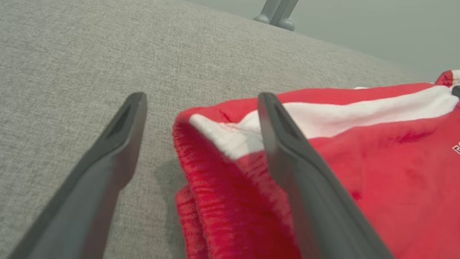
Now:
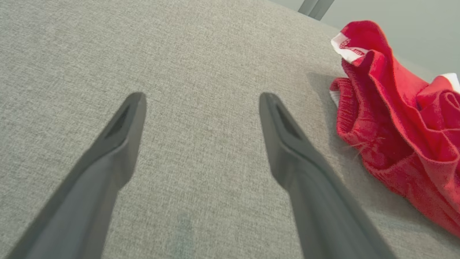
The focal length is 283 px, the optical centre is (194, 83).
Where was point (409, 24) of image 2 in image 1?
[389, 10]
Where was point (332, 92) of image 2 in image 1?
hidden
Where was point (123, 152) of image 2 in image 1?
on the gripper
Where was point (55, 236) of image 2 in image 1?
on the gripper
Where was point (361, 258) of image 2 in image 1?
on the gripper
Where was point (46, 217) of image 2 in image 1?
on the gripper
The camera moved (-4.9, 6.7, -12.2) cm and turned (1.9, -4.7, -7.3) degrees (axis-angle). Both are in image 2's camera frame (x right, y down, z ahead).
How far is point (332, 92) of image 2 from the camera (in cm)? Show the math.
In image 1: hidden, so can't triangulate
Depth by eye ≈ 26.0 cm
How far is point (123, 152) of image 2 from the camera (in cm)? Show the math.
In image 1: it moves with the camera, so can't triangulate
Depth by eye ≈ 8.0 cm
